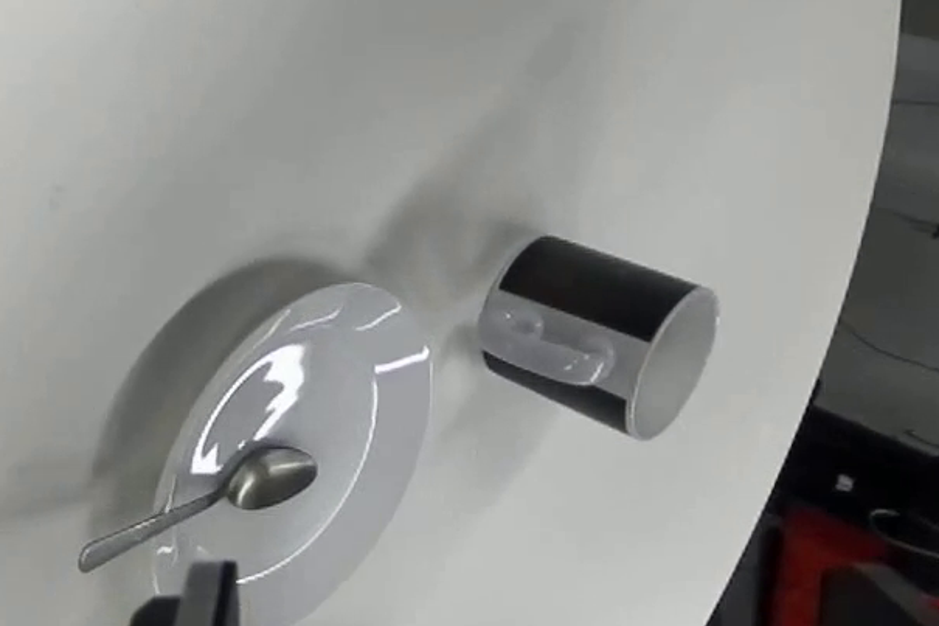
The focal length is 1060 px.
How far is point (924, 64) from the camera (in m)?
2.289
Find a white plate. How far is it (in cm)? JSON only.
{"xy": [318, 389], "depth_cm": 50.8}
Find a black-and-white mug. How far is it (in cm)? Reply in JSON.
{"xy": [595, 323], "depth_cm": 55.1}
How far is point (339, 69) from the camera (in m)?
0.433
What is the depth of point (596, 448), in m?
0.797
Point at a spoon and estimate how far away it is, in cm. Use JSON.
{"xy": [270, 471], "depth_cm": 49.5}
